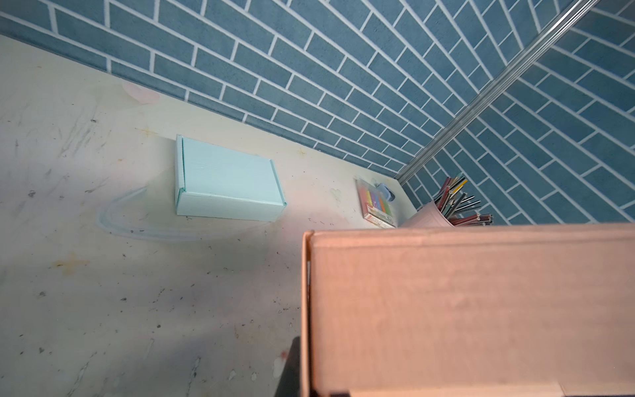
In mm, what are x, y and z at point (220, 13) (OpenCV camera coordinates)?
(-155, -333, 390)

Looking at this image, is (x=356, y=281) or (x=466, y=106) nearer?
(x=356, y=281)

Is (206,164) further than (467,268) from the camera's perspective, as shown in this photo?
Yes

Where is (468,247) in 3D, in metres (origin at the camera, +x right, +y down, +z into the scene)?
(0.050, 0.009, 0.070)

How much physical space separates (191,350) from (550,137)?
89.6 centimetres

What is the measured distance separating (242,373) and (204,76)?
0.498m

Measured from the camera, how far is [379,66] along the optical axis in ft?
1.792

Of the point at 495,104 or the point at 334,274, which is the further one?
the point at 495,104

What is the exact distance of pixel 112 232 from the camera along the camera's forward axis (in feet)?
0.812

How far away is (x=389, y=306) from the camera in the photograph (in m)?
0.061

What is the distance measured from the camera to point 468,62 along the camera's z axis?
0.610 meters

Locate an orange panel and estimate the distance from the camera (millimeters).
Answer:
(464, 308), 62 millimeters

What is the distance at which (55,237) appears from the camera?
21.9cm

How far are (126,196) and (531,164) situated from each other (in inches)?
35.76

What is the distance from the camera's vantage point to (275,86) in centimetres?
51.1

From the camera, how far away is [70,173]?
0.260m

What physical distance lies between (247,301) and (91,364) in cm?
14.4

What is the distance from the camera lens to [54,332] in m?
0.183
